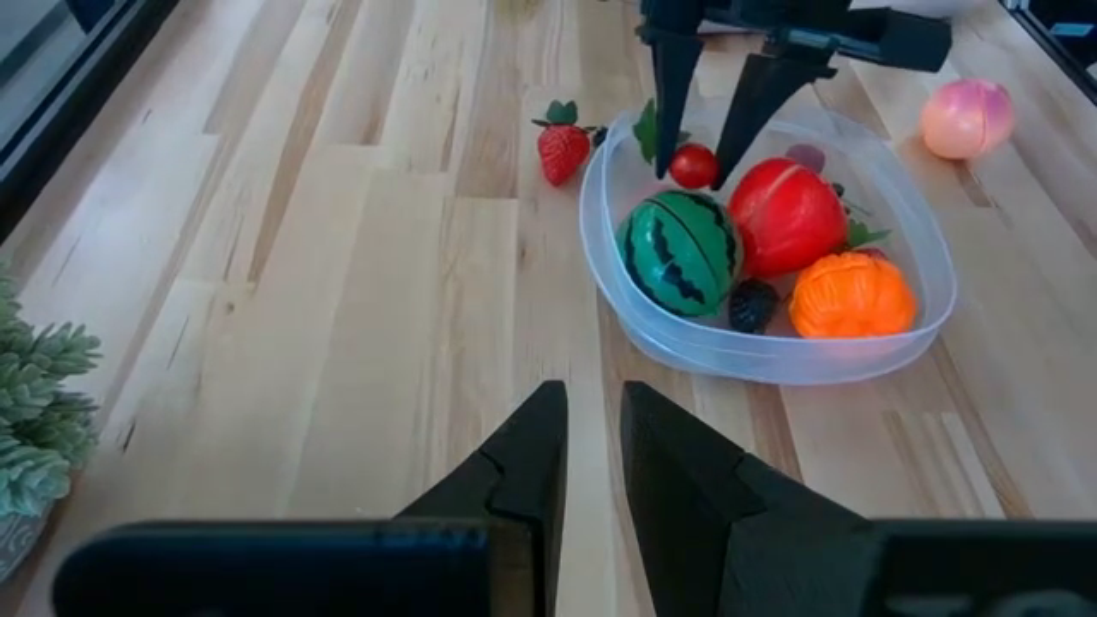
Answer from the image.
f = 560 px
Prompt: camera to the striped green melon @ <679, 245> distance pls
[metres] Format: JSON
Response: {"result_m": 0.239}

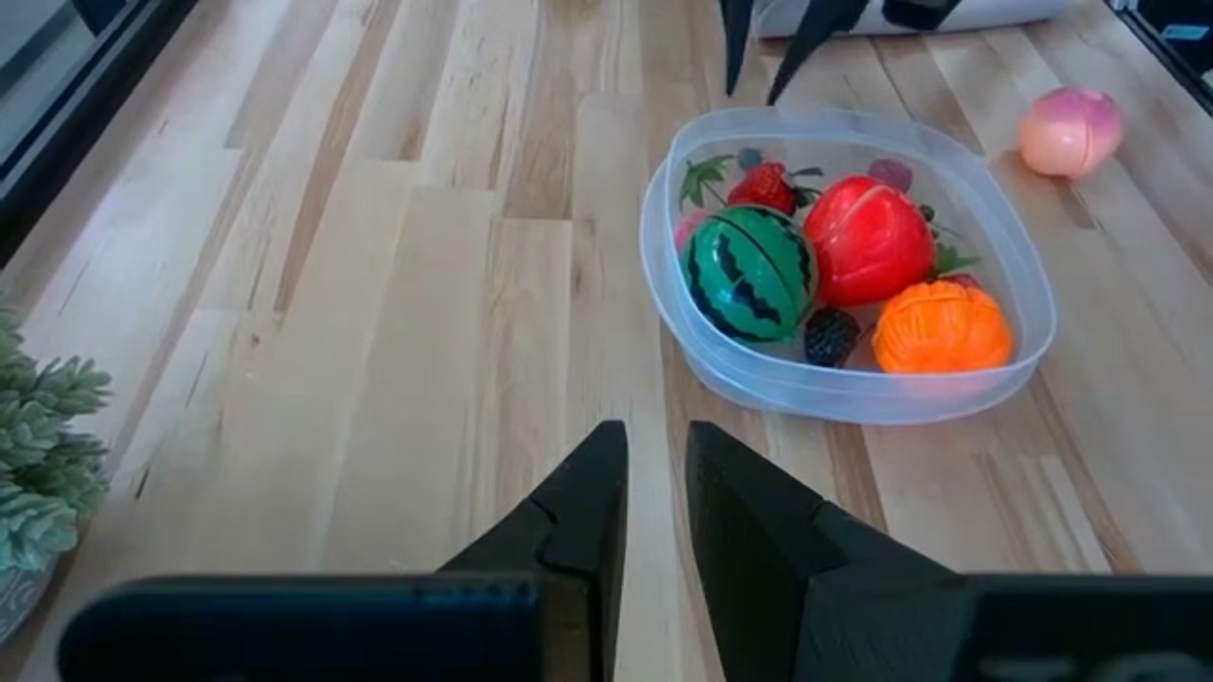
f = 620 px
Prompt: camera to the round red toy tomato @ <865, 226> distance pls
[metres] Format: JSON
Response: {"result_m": 0.256}

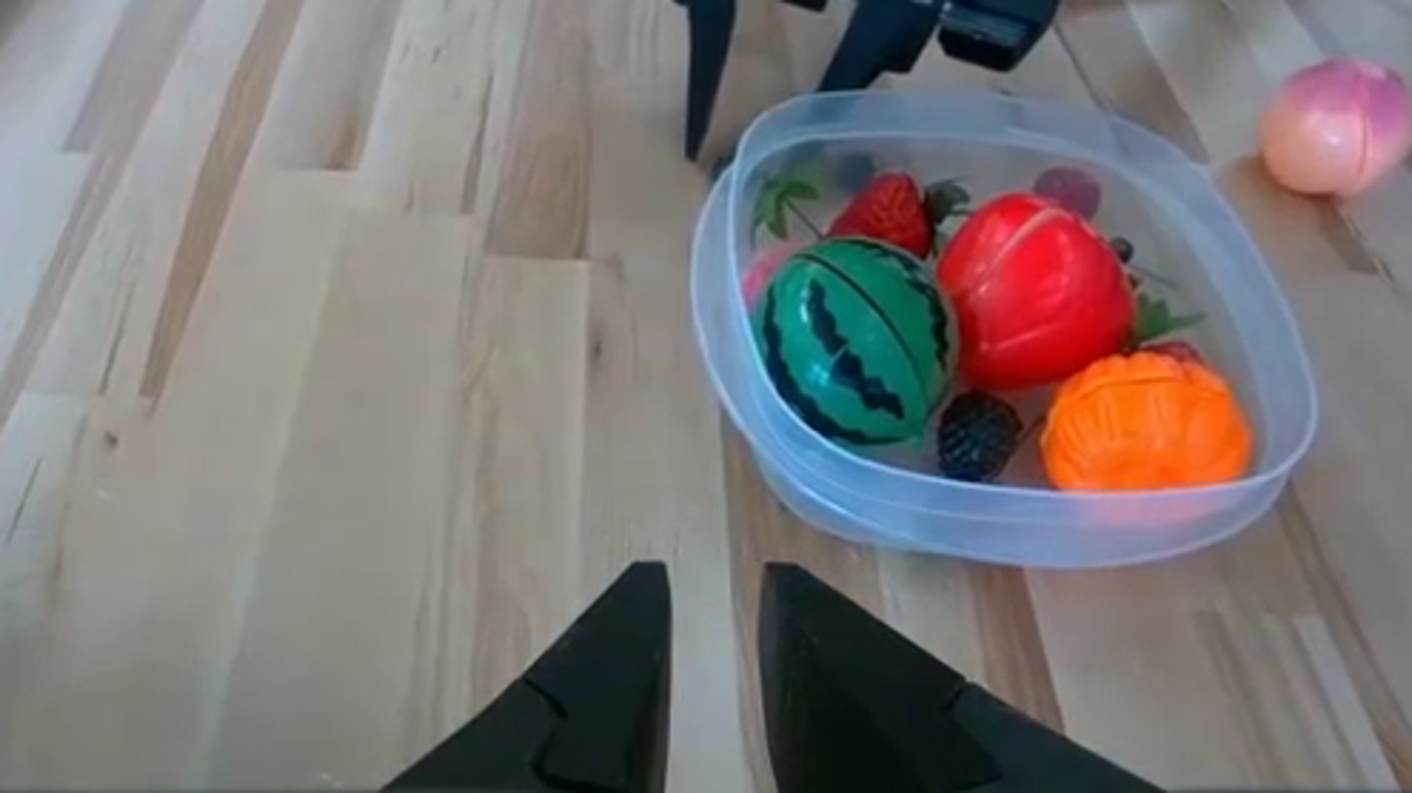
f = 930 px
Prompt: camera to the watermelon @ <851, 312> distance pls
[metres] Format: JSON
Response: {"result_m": 0.241}

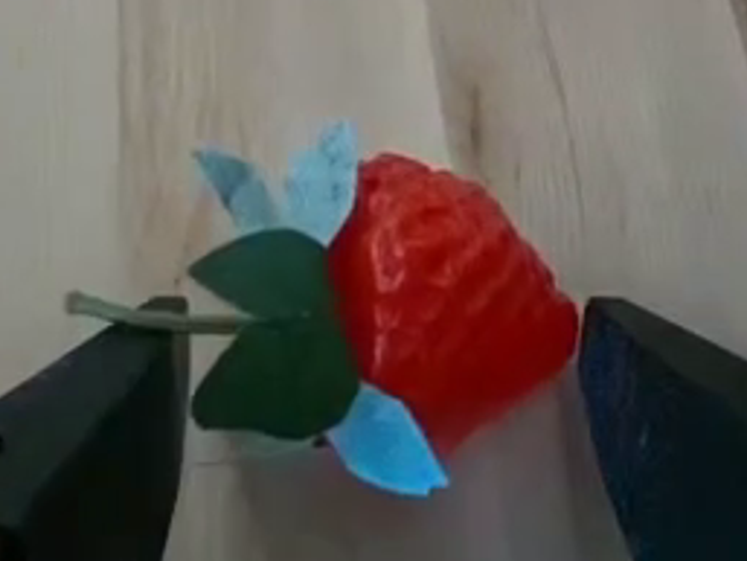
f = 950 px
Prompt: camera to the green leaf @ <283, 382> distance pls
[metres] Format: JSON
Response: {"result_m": 0.102}

